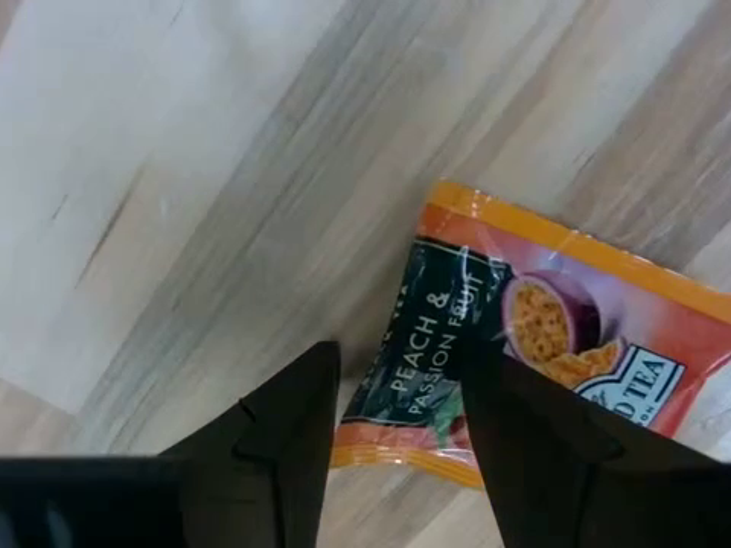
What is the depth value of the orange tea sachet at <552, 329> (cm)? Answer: 9.8 cm
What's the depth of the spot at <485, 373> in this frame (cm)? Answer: 8.9 cm
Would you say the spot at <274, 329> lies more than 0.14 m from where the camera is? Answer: no
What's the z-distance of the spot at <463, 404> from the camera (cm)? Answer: 10.2 cm
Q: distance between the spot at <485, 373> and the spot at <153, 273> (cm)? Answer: 6.2 cm
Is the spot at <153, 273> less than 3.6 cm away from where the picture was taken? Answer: no
